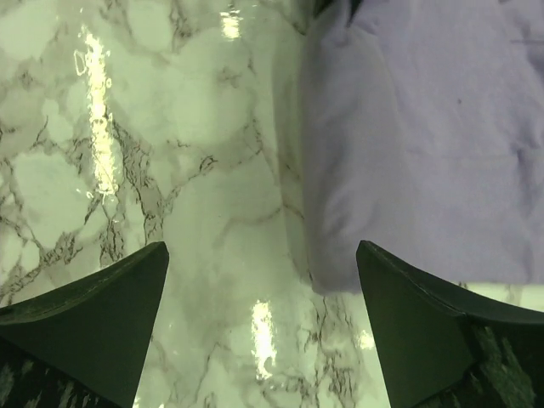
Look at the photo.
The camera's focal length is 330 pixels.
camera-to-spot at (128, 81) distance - 21.1 cm.
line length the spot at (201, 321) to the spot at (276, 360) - 5.7 cm.
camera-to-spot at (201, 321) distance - 21.2 cm.
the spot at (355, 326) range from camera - 23.5 cm.
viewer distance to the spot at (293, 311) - 22.6 cm.
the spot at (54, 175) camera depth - 19.8 cm.
